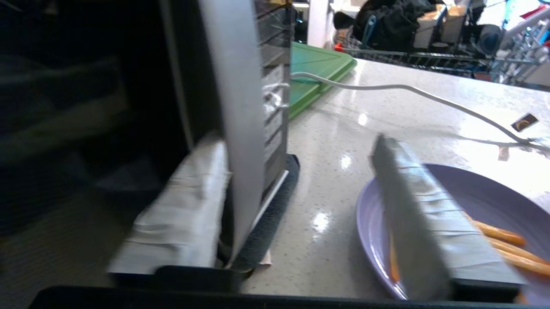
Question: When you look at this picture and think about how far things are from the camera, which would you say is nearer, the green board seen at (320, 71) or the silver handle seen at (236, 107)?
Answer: The silver handle

